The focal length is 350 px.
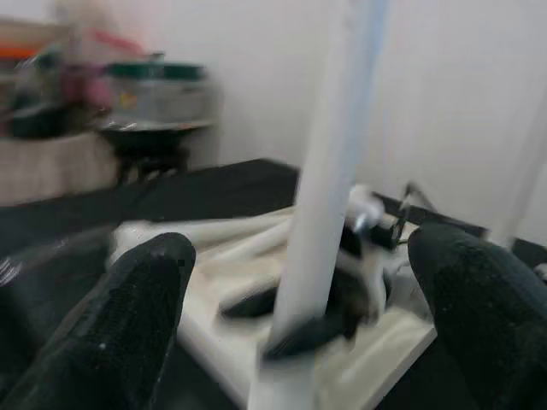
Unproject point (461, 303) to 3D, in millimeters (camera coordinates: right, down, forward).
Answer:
(40, 21, 75)

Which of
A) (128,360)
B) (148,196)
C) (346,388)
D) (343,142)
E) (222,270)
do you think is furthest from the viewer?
(148,196)

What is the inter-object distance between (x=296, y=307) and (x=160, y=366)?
0.140m

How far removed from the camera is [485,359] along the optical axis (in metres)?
0.069

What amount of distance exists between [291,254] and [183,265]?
0.120 m

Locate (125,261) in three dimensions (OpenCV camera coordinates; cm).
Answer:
(-3.4, 1.3, 7.9)

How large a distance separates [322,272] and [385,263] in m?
0.074

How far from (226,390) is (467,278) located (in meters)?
0.336

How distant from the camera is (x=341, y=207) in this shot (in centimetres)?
19.8

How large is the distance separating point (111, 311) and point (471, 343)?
0.238ft

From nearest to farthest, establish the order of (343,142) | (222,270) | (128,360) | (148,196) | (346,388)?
(128,360)
(343,142)
(346,388)
(222,270)
(148,196)

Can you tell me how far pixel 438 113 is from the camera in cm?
82.8

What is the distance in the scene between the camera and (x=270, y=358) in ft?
0.684

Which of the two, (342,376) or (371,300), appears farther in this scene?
(342,376)

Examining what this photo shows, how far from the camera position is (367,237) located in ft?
0.810

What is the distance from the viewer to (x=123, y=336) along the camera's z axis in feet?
0.206

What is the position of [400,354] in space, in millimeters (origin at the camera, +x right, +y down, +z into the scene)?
(135, 163, 377)

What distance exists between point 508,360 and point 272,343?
16.3 cm

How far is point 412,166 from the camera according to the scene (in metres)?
0.879

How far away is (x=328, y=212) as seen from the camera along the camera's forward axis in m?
0.195

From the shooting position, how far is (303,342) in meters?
0.205

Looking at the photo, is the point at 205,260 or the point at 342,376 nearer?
the point at 342,376

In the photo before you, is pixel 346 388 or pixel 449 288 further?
pixel 346 388
